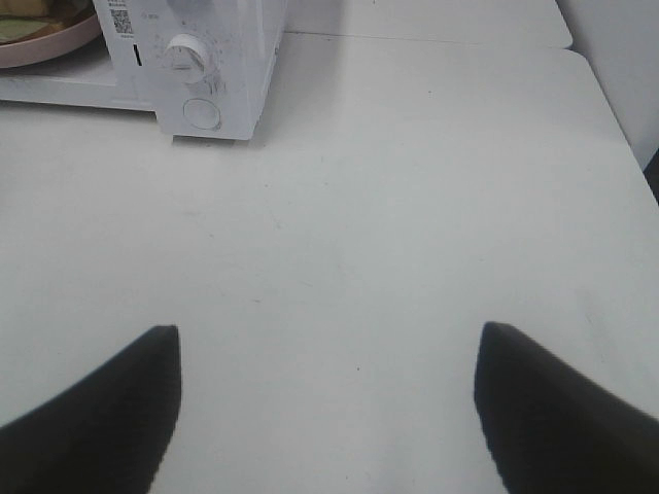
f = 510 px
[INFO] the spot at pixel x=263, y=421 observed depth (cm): 35.3
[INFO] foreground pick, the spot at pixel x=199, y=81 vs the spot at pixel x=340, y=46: spot at pixel x=199, y=81
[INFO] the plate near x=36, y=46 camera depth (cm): 49.4
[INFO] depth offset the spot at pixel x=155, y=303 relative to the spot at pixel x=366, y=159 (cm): -12.0
